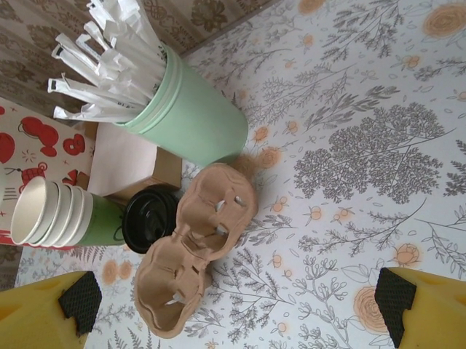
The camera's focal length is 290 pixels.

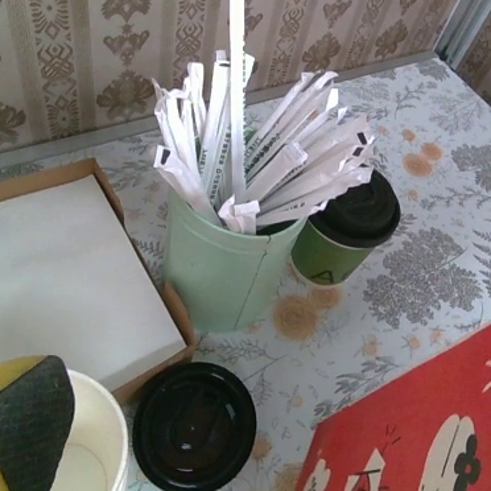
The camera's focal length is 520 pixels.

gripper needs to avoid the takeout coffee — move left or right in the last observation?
Left.
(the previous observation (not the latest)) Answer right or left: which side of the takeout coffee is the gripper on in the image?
Right.
